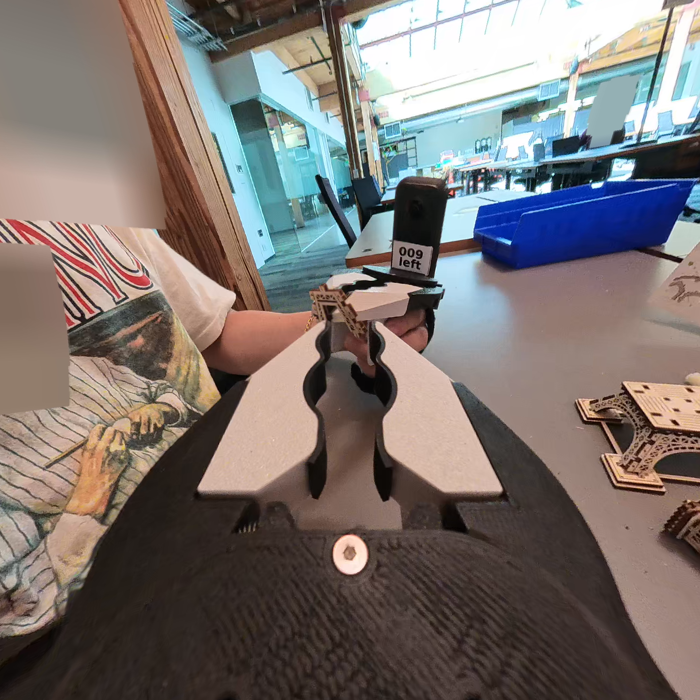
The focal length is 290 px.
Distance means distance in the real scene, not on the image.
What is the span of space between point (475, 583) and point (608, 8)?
25.090 ft

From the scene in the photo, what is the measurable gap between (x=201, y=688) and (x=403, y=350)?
9.2 centimetres

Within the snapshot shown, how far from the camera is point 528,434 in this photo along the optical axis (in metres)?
0.24

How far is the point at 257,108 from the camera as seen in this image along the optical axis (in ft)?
14.82

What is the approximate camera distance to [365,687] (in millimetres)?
37

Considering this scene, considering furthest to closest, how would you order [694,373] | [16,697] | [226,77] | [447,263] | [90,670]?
[226,77] → [447,263] → [694,373] → [16,697] → [90,670]

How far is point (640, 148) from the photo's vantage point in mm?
2388

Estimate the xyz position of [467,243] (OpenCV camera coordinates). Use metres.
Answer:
(0.307, -0.280, 0.770)

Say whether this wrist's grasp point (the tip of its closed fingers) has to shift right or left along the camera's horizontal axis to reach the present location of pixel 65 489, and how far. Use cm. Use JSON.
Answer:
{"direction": "left", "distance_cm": 20.2}

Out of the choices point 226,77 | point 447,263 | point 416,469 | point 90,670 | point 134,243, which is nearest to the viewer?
point 90,670

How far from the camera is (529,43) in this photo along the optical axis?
498.3 centimetres

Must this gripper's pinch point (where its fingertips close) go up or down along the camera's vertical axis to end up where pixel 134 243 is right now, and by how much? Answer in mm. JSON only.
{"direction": "up", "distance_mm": 111}

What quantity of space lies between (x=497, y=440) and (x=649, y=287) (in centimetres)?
52.2

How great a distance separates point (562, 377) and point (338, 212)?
130.1 cm

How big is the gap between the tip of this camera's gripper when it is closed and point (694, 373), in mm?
326

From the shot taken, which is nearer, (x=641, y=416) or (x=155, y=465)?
(x=155, y=465)

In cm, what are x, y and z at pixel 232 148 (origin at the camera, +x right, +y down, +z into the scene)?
(-177.4, -304.9, 444.6)

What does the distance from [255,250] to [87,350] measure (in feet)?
16.54

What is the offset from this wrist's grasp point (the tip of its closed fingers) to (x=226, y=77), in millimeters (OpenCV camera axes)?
(-1716, -3780, 3931)

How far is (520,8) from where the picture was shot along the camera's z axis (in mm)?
4765

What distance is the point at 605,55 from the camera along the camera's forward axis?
4.69 m

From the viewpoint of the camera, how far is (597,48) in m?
4.67

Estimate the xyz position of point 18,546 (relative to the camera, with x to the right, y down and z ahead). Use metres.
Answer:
(-0.202, 0.120, 0.179)

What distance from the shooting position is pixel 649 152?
2.48 metres

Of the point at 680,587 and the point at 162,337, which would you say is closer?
the point at 680,587

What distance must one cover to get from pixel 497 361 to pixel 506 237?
52.2 centimetres

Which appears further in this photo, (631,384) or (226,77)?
(226,77)
